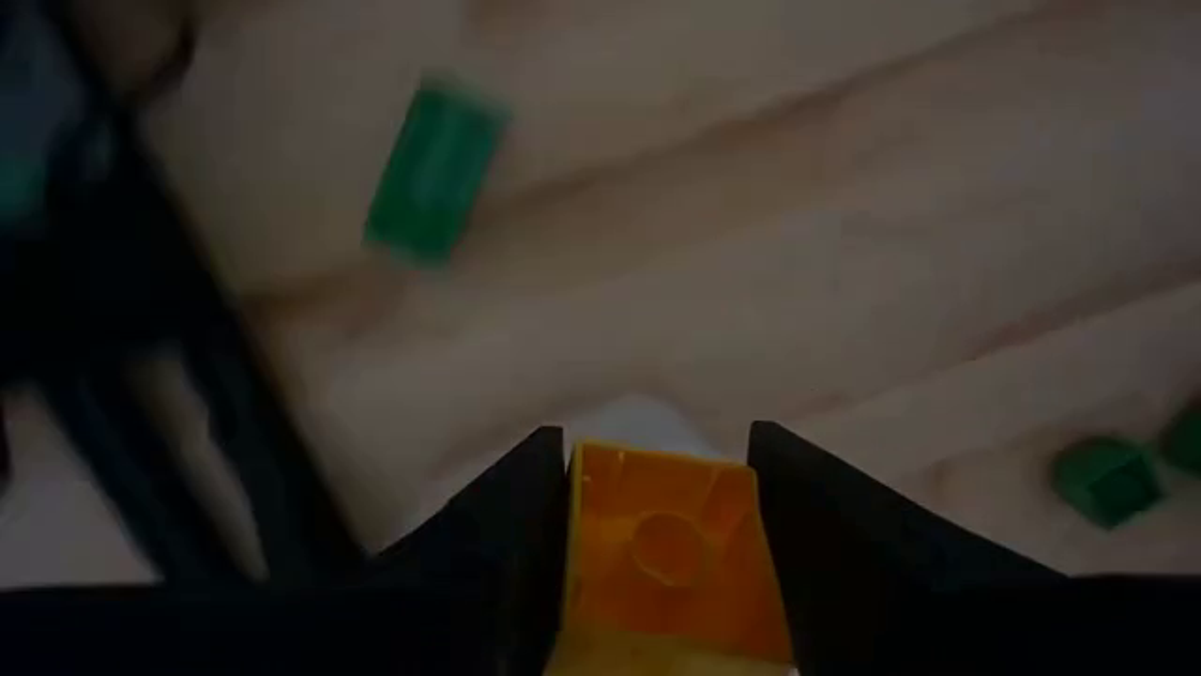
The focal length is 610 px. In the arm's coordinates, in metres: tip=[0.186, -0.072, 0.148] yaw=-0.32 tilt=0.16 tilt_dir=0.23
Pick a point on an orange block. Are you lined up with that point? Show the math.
Orange block: pixel (663, 554)
Where the gripper would land: (660, 448)
Gap right in the image: about -0.004 m
Gap up in the image: about -0.007 m
Image right, in the arm's axes = (cos(yaw), sin(yaw)) = (cos(-0.32), sin(-0.32)) = (0.949, -0.315)
Image up, in the arm's axes = (-sin(yaw), cos(yaw)) = (0.315, 0.949)
Move = gap right * image right + gap up * image up = -0.004 * (0.949, -0.315) + (-0.007) * (0.315, 0.949) = (-0.006, -0.005) m
Target = tip + move = (0.186, -0.072) + (-0.006, -0.005) = (0.180, -0.077) m
Length of the move = sqrt((-0.006)^2 + (-0.005)^2) = 0.008 m
Lined up (within 0.02 m)? 0.008 < 0.02, so yes
